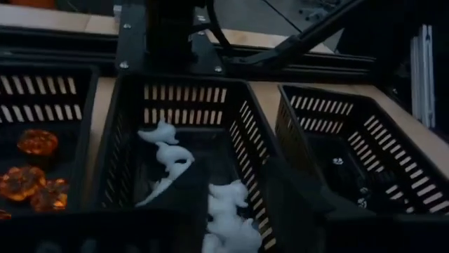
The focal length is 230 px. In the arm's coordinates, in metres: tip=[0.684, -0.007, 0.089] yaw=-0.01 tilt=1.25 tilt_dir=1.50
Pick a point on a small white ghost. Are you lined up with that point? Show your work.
Small white ghost: pixel (170, 154)
Spot straight below the gripper: (227, 224)
Offset right in the picture ≈ -0.047 m
Offset up in the picture ≈ 0.058 m
Picture right, in the arm's axes = (cos(yaw), sin(yaw)) = (cos(-0.01), sin(-0.01)) = (1.000, -0.010)
Picture up, in the arm's axes = (-sin(yaw), cos(yaw)) = (0.010, 1.000)
Move = offset right · picture right + offset up · picture up = -0.047 · (1.000, -0.010) + 0.058 · (0.010, 1.000) = (-0.046, 0.058) m
Goal = tip + move = (0.684, -0.007) + (-0.046, 0.058) = (0.638, 0.051) m
Length of the move = √((-0.046)² + 0.058²) = 0.074 m
Lined up (within 0.02 m)? 0.074 ≥ 0.02, so no
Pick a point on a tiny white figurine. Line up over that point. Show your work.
Tiny white figurine: pixel (163, 133)
Spot straight below the gripper: (227, 224)
Offset right in the picture ≈ -0.057 m
Offset up in the picture ≈ 0.078 m
Picture right, in the arm's axes = (cos(yaw), sin(yaw)) = (cos(-0.01), sin(-0.01)) = (1.000, -0.010)
Picture up, in the arm's axes = (-sin(yaw), cos(yaw)) = (0.010, 1.000)
Move = offset right · picture right + offset up · picture up = -0.057 · (1.000, -0.010) + 0.078 · (0.010, 1.000) = (-0.056, 0.079) m
Goal = tip + move = (0.684, -0.007) + (-0.056, 0.079) = (0.628, 0.072) m
Length of the move = √((-0.056)² + 0.079²) = 0.097 m
Lined up before the move (within 0.02 m)? 0.097 ≥ 0.02, so no
